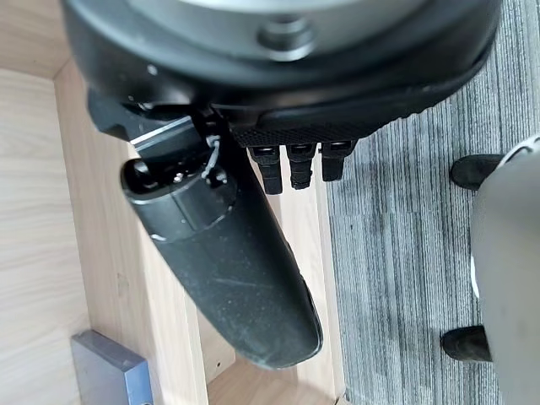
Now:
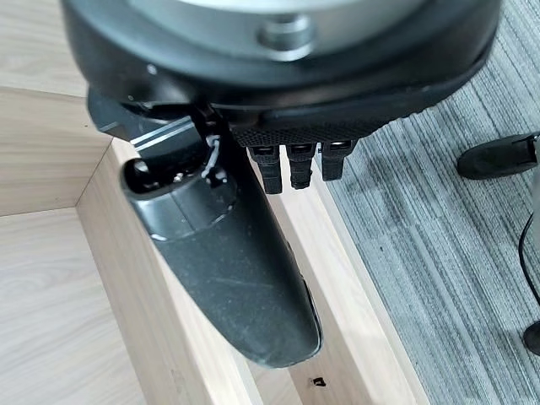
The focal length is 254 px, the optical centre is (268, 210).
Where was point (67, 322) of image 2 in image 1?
[20, 198]
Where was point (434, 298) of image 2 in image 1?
[380, 283]
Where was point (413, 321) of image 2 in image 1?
[354, 298]
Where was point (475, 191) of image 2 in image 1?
[456, 198]
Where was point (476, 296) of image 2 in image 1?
[417, 291]
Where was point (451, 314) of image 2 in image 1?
[390, 300]
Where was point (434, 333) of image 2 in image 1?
[368, 312]
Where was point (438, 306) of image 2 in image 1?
[381, 291]
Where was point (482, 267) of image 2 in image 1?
[432, 268]
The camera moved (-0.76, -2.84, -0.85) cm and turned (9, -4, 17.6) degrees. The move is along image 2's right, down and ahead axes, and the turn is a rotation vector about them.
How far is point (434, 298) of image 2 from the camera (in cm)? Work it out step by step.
Match in image 1: (380, 283)
Lens distortion: small
With the camera's turn undone = (380, 283) rotated by (-9, 4, -17.6) degrees = (433, 287)
Parallax in y = 287 - 298 = -11 px
Pixels from centre = 287 - 210 = 77 px
Depth = (focal length · move down - pixels from centre · move ahead) / parallax = (254 · (-2.84) - 77 · (-0.85)) / (-11) = (-721.36 - (-65.45)) / (-11) = -655.91 / (-11) = 59.6 cm
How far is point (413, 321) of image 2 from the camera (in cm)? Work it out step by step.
Match in image 1: (354, 298)
Lens distortion: small
With the camera's turn undone = (354, 298) rotated by (-9, 4, -17.6) degrees = (412, 312)
Parallax in y = 312 - 321 = -9 px, too small to triangulate
Depth ≈ 61.7 cm
